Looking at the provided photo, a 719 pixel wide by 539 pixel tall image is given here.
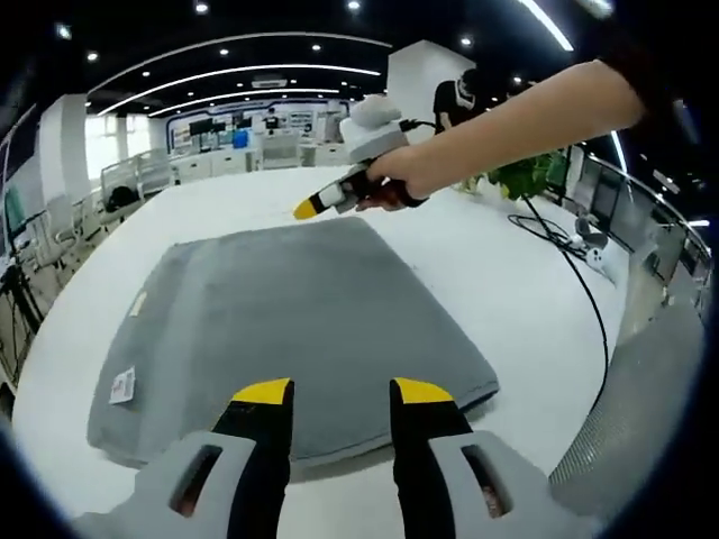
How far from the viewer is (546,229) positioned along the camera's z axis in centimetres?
54.6

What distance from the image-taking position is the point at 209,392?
0.145m

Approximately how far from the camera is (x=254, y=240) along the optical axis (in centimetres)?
36.1

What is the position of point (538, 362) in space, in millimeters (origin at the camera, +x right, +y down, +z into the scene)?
(200, 96, 183)

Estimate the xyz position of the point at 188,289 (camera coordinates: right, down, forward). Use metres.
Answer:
(-0.206, 0.020, 0.247)

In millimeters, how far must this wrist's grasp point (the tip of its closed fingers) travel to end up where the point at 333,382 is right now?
58

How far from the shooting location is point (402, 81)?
285.1 centimetres

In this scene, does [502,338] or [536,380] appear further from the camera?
[502,338]

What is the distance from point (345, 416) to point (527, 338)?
8.63 inches

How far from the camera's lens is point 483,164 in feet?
0.586

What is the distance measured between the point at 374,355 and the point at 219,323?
0.505ft

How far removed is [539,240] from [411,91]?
3.547 meters

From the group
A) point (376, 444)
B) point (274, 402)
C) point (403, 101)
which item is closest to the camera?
point (274, 402)

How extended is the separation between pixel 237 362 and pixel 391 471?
0.147 m

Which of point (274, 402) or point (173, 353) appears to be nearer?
point (274, 402)

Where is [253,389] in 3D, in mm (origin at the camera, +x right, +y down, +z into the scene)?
(-44, 51, 90)

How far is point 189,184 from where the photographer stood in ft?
2.598

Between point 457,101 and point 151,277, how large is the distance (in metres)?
1.892

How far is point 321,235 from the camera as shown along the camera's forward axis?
1.272 ft

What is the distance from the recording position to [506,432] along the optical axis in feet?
0.415

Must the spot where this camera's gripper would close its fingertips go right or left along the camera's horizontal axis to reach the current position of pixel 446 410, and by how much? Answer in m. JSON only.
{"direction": "right", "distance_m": 0.040}

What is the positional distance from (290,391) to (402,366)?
0.380ft

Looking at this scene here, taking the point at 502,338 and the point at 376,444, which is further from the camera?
the point at 502,338

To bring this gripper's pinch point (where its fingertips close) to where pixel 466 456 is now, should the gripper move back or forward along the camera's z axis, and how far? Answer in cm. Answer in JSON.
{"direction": "back", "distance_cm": 7.4}

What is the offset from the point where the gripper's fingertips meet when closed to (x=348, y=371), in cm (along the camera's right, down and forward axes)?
(0.0, 2.8, 5.5)

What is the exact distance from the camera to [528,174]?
0.540 m

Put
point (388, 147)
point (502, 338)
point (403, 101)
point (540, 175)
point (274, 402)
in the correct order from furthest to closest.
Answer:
1. point (403, 101)
2. point (540, 175)
3. point (388, 147)
4. point (502, 338)
5. point (274, 402)
